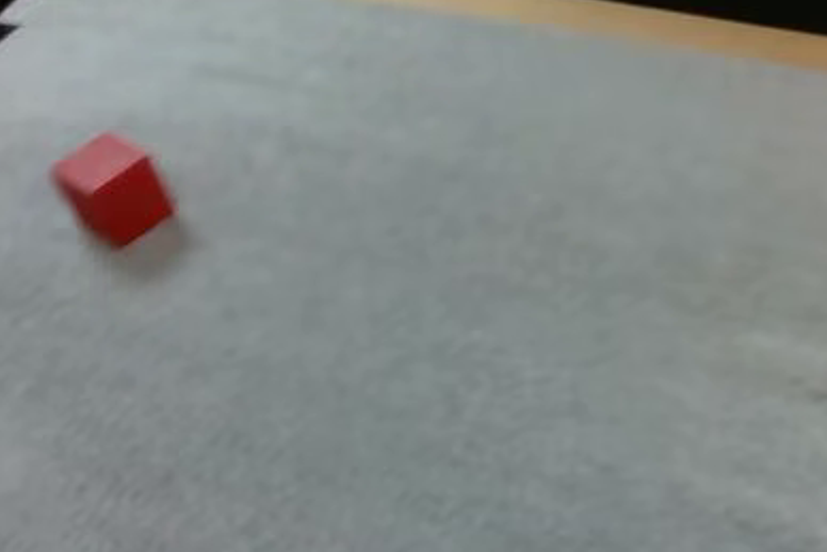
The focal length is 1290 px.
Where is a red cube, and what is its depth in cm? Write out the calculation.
Pixel: (107, 177)
Opposite edges: (85, 143), (144, 232)
Size in pixels = sqrt((144 - 85)^2 + (232 - 143)^2) = 107 px
Physical size: about 5.5 cm
Depth = focal length * physical size / size in pixels = 1290 * 5.5 / 107 = 66.3 cm
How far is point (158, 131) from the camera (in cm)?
75.9
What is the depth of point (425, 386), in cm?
60.1
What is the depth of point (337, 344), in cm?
62.6
